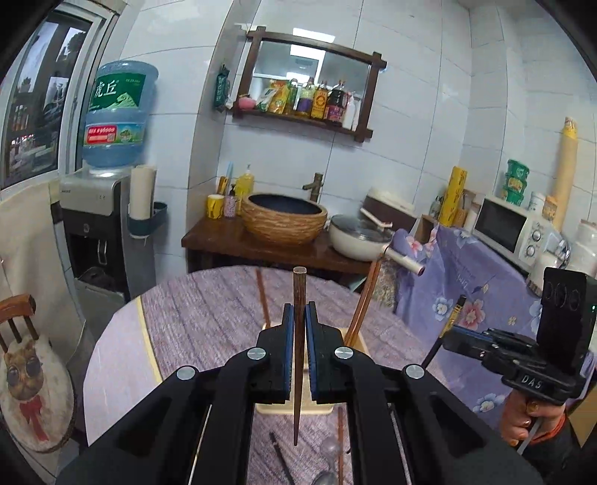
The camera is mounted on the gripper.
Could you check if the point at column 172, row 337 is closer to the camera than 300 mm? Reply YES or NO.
NO
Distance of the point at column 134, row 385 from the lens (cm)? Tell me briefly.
The distance from the camera to the point at column 134, row 385 is 26.1 cm.
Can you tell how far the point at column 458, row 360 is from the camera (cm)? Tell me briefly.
The range from the camera to the point at column 458, row 360 is 72.9 cm.
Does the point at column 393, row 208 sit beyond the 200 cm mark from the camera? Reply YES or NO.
NO
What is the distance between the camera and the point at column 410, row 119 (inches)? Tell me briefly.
The z-distance from the camera to the point at column 410, row 119 is 42.1 in.
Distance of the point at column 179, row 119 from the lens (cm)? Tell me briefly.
In camera coordinates, the point at column 179, row 119 has a depth of 66.6 cm.
